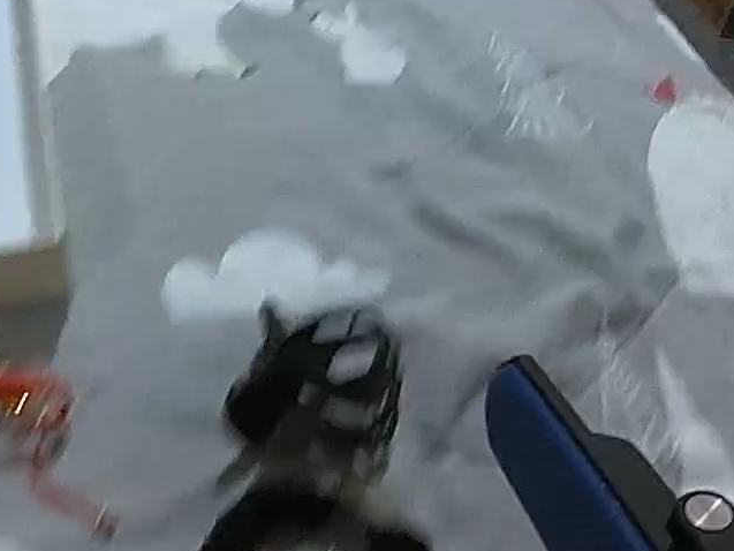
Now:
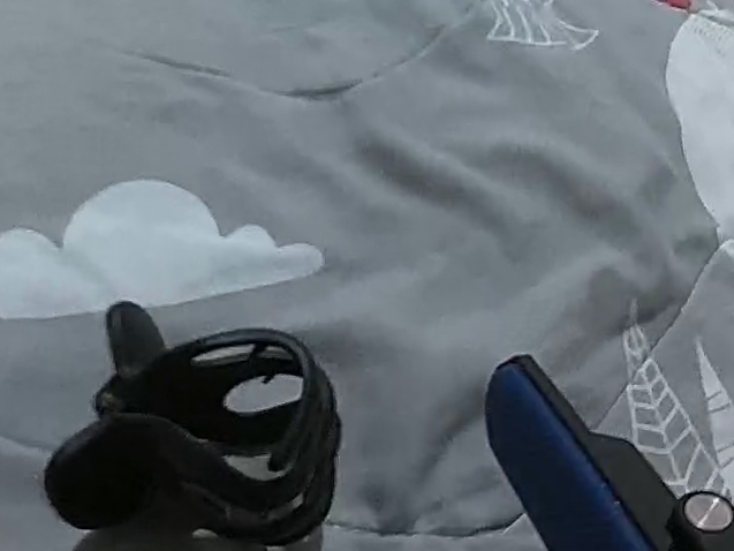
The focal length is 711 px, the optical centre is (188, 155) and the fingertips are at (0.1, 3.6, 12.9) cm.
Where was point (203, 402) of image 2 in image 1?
[316, 366]
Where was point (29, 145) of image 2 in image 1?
[188, 206]
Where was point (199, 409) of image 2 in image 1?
[313, 367]
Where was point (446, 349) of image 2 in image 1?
[469, 341]
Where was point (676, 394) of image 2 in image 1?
[639, 380]
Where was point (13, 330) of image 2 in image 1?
[186, 326]
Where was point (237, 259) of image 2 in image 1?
[333, 282]
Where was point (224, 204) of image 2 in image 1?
[322, 247]
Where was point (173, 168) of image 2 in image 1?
[288, 223]
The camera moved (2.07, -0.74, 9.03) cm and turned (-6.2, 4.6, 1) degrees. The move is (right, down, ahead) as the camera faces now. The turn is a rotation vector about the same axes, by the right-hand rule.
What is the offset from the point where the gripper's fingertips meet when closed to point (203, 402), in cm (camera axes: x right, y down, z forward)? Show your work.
Same point in image 1: (316, 366)
Lens distortion: small
Corrected for the turn = (316, 366) rotated by (6.2, -4.6, -1) degrees = (258, 281)
Shift in y = 281 − 402 = -121 px
Pixels from centre = 281 − 155 = 126 px
Depth = (focal length × move down − pixels from centre × move ahead) ÷ shift = (711 × (-0.74) − 126 × 9.03) ÷ (-121) = (-526.14 − 1137.78) ÷ (-121) = -1663.92 ÷ (-121) = 13.8 cm
Right of the camera ≈ 0.3 cm
Down from the camera ≈ 5.0 cm
From the fingertips = (right, down, depth) − fingertips = (0.3, 5.0, 13.8) − (0.1, 3.6, 12.9) = (0.2, 1.4, 0.9) cm
If I closed now, would that point be between the fingertips? maybe
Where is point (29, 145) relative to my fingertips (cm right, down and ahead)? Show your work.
Same point in image 1: (188, 206)
Lens distortion: small
Corrected for the turn = (188, 206) rotated by (6.2, -4.6, -1) degrees = (131, 129)
Shift in x = 131 − 29 = 102 px
Pixels from centre = 131 − 188 = -57 px
Depth = (focal length × move right − pixels from centre × move ahead) ÷ shift = (711 × 2.07 − (-57) × 9.03) ÷ 102 = (1471.77 − (-514.71)) ÷ 102 = 1986.48 ÷ 102 = 19.5 cm
Right of the camera = (x − centre x) × depth ÷ focal length = (29 − 188) × 19.5 ÷ 711 = -4.4 cm
Down from the camera = (y − centre y) × depth ÷ focal length = (145 − 155) × 19.5 ÷ 711 = -0.3 cm
From the fingertips = (right, down, depth) − fingertips = (-4.4, -0.3, 19.5) − (0.1, 3.6, 12.9) = (-4.5, -3.9, 6.6) cm
If I closed now, would that point be between the fingertips? no
